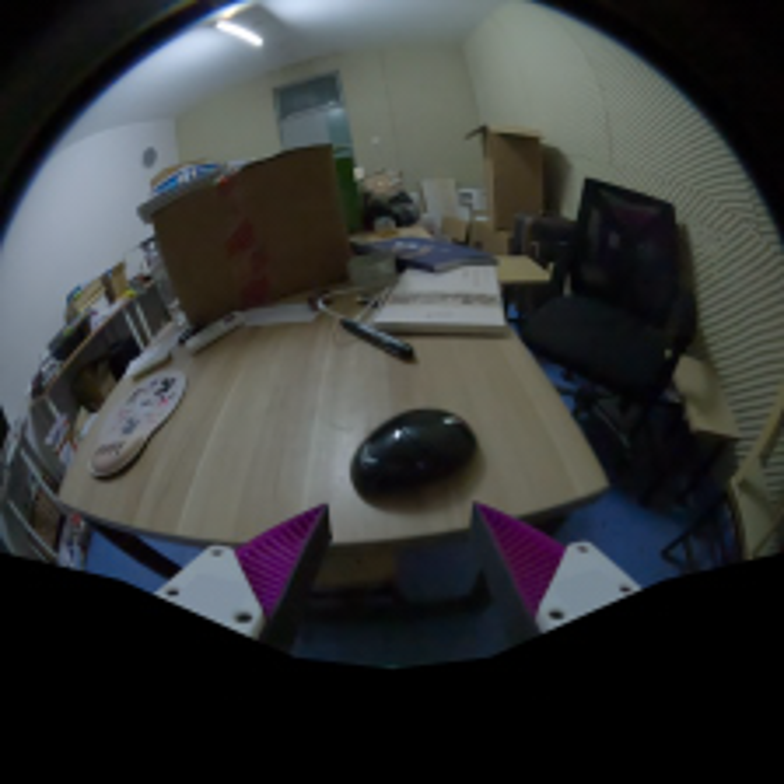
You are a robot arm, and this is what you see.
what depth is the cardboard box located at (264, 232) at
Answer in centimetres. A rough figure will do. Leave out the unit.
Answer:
52
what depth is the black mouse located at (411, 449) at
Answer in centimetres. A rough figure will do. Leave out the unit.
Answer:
22
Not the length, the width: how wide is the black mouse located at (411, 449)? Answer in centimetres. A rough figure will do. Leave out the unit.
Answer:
5
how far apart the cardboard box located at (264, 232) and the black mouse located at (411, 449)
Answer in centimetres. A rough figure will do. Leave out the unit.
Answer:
54
